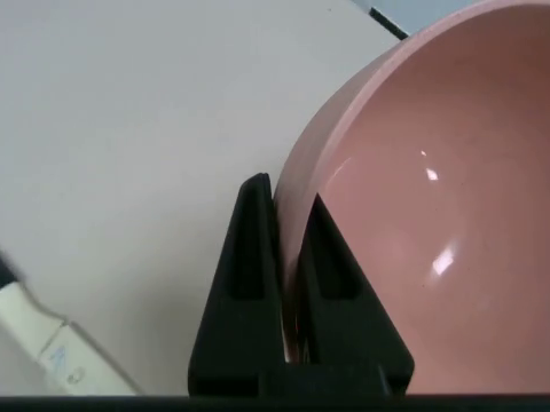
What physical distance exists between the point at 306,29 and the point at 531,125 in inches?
16.83

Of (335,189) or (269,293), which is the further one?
(335,189)

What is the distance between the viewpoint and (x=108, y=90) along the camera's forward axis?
33.9 cm

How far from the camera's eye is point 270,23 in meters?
0.50

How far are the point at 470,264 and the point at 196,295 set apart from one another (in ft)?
0.55

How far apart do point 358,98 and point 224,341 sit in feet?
0.20

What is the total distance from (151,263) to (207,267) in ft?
0.13

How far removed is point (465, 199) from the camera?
161 mm

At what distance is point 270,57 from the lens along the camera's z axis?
1.472 ft

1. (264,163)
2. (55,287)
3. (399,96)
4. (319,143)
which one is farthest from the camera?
(264,163)

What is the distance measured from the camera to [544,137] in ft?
0.48

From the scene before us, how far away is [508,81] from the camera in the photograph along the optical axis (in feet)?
0.44

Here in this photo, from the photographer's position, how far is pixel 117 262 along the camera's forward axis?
249 millimetres

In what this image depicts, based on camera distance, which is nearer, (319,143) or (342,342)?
(342,342)

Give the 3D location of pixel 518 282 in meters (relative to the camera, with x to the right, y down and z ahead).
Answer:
(0.100, 0.031, 0.159)

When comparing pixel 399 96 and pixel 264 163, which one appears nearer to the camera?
pixel 399 96

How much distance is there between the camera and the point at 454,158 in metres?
0.15

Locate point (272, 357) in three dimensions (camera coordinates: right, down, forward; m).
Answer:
(-0.001, 0.026, 0.065)

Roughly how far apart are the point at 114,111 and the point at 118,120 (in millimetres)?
12

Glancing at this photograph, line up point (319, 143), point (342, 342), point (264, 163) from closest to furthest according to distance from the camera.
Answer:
1. point (342, 342)
2. point (319, 143)
3. point (264, 163)

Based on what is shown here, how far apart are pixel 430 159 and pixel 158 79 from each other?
0.983 ft

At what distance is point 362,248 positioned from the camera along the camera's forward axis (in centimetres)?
15.2

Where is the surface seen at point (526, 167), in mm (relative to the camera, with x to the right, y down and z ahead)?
(99, -15, 154)
